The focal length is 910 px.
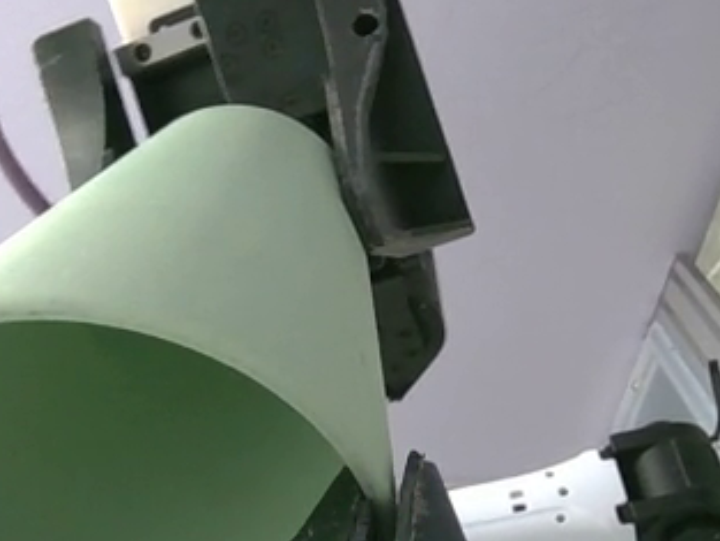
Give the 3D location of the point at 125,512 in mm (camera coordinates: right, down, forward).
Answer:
(-43, 45, 167)

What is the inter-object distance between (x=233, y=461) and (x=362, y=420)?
0.070 meters

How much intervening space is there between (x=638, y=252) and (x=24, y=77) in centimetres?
52.7

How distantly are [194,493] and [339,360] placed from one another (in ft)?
0.209

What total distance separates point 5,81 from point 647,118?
19.78 inches

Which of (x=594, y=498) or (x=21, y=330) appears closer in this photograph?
(x=21, y=330)

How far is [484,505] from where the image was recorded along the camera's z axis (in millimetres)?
555

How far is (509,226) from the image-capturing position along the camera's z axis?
2.595 feet

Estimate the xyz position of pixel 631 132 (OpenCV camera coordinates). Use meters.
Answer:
(0.227, -0.114, 0.754)

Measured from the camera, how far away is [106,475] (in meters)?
0.171

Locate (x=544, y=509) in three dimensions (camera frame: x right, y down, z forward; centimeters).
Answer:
(11.4, 14.8, 54.2)

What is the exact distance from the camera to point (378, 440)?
0.124m

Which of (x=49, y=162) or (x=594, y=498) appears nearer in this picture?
(x=594, y=498)

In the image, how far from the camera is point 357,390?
128 millimetres

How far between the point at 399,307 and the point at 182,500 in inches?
8.20

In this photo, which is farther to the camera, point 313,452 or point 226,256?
point 313,452

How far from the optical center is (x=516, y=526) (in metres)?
0.540

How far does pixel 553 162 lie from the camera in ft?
2.505

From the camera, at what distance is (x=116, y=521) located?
6.51 inches

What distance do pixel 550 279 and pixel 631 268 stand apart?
0.075m

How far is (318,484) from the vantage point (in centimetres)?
17.3

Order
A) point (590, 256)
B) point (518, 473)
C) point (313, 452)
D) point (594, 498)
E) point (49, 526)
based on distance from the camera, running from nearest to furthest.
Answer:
point (49, 526) → point (313, 452) → point (594, 498) → point (590, 256) → point (518, 473)

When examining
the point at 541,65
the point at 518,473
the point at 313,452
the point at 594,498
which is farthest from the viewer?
the point at 518,473
